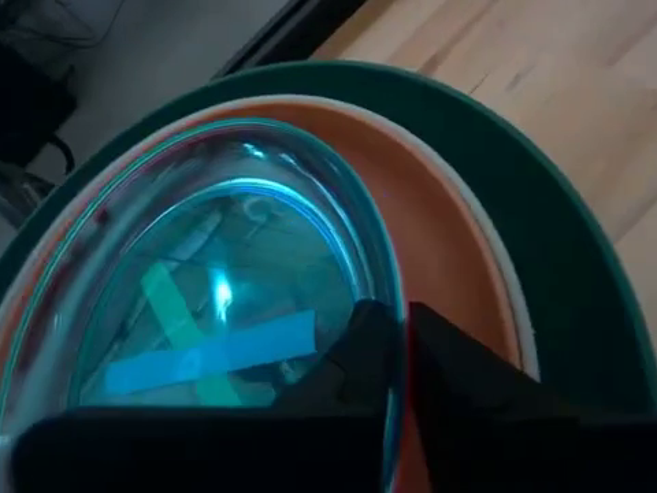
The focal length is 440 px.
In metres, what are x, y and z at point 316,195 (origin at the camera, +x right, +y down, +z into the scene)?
(-0.003, -0.016, 0.138)

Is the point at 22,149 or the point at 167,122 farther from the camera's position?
the point at 22,149

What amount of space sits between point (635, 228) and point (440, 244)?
0.251 ft

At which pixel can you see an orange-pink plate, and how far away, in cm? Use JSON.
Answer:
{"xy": [451, 192], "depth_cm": 11.8}

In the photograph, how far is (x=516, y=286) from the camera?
10.5cm

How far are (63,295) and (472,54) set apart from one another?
19.8 centimetres

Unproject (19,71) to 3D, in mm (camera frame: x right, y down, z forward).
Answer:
(-1132, -643, 1724)

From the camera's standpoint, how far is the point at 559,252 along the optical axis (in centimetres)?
11.2

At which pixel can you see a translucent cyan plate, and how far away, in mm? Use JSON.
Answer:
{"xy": [210, 274], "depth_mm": 156}

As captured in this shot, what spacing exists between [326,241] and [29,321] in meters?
0.124

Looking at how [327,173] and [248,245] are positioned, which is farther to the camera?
[248,245]

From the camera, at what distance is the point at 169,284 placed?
6.46 inches

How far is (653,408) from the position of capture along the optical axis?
0.091 metres

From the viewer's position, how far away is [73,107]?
184.0 centimetres

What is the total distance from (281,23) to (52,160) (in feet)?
5.991

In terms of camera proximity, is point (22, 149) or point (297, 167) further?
point (22, 149)

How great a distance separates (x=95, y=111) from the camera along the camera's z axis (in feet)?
5.748

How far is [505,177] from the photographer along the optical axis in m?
0.126

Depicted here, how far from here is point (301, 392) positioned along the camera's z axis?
0.063m
